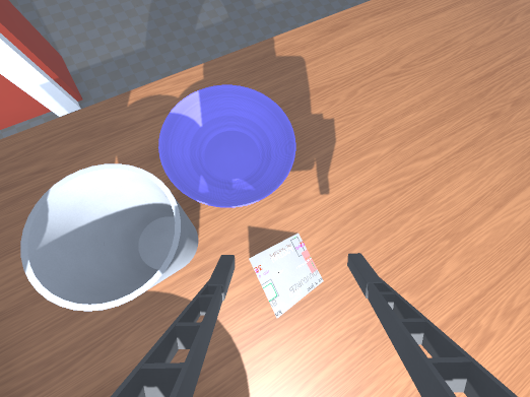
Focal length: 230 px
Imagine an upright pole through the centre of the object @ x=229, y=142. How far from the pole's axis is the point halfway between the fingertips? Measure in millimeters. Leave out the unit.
112
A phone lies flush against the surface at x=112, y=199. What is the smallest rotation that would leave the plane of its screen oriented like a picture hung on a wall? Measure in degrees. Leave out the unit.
7
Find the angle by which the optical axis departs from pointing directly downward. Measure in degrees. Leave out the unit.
15
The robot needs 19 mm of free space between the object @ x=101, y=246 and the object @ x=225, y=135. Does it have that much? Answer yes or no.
no
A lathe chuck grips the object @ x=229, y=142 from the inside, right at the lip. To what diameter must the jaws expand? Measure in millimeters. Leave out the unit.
116
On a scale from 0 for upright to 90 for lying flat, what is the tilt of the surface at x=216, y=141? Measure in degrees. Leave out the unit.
88
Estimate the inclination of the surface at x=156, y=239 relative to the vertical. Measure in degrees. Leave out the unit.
90
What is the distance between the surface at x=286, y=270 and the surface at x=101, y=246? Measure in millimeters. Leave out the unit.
138
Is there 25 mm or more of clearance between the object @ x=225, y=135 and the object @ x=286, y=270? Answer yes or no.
yes
